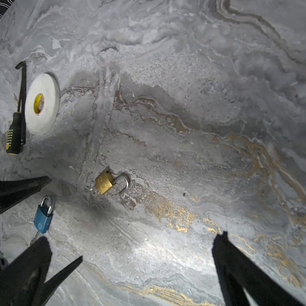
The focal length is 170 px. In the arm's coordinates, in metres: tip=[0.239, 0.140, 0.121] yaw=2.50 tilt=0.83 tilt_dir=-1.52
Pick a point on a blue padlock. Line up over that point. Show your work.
Blue padlock: pixel (43, 220)
Where the gripper would land: (188, 210)
Offset right in the picture ≈ -0.257 m
Offset up in the picture ≈ -0.040 m
Picture right, in the arm's axes = (cos(yaw), sin(yaw)) = (cos(2.50), sin(2.50)) = (-0.801, 0.598)
Picture up, in the arm's axes = (-sin(yaw), cos(yaw)) = (-0.598, -0.801)
Move = offset right × picture right + offset up × picture up = -0.257 × (-0.801, 0.598) + (-0.040) × (-0.598, -0.801) = (0.230, -0.122) m
Goal = tip + move = (0.239, 0.140) + (0.230, -0.122) = (0.469, 0.018) m
Distance to move = √(0.230² + (-0.122)²) = 0.260 m
Lined up already (within 0.02 m)? 0.260 ≥ 0.02, so no
